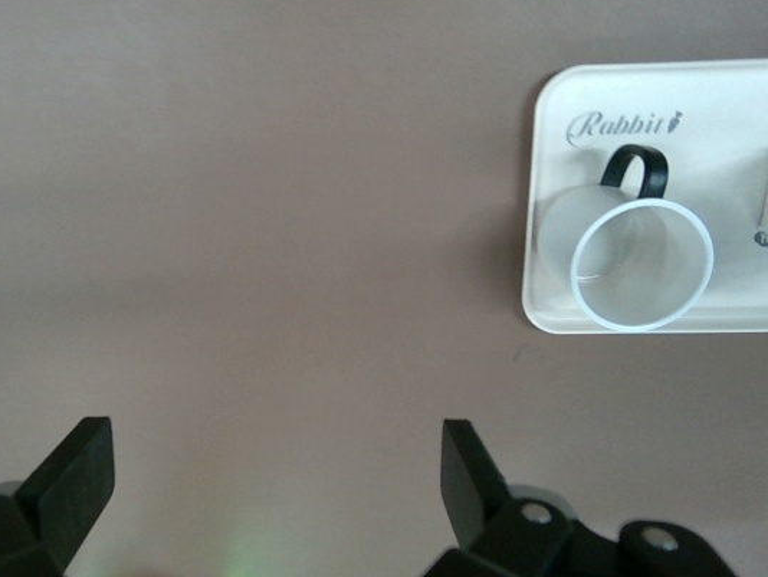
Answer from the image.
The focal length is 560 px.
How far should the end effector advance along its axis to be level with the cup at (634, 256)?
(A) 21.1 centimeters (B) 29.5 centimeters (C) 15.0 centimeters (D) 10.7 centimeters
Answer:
B
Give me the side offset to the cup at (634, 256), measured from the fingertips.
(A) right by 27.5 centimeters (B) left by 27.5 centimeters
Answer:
A
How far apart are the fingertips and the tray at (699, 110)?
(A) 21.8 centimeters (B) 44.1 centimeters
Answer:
B
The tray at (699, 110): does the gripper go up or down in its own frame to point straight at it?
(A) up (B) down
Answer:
A
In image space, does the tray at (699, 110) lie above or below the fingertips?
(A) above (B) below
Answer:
A
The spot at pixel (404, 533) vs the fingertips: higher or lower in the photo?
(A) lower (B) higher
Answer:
A
